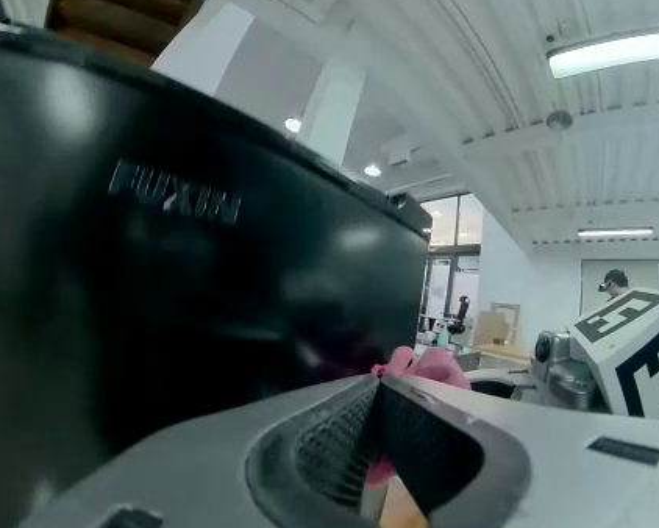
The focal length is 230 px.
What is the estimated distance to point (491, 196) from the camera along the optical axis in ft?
8.362

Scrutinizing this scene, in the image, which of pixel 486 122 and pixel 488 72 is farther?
pixel 486 122

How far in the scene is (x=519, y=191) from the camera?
8.322ft

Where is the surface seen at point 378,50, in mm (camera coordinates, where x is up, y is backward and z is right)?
(1565, -1342, 291)

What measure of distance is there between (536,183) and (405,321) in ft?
11.349

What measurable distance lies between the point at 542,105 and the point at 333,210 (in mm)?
2426

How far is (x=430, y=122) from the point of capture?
1757mm

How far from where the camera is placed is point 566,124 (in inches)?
38.94

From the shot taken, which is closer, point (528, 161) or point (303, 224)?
point (303, 224)

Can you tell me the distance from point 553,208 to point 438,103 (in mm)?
2652

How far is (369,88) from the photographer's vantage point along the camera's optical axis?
1.540m

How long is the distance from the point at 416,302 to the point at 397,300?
0.030 m

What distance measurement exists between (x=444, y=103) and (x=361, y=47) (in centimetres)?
94.0

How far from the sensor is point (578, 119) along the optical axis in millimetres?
1125

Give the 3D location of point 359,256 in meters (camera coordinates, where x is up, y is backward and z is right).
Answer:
(0.005, -0.171, 0.022)

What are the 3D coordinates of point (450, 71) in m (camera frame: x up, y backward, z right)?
(1.534, -1.369, 0.881)

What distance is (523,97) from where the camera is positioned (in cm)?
127.7

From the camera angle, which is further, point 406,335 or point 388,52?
point 388,52

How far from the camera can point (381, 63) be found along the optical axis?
138.2cm

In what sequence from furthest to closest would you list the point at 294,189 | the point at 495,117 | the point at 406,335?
the point at 495,117 > the point at 406,335 > the point at 294,189

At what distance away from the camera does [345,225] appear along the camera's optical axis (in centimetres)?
16.2

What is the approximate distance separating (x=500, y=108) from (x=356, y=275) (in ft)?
7.880

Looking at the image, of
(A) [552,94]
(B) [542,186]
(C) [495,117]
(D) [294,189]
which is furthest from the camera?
(B) [542,186]
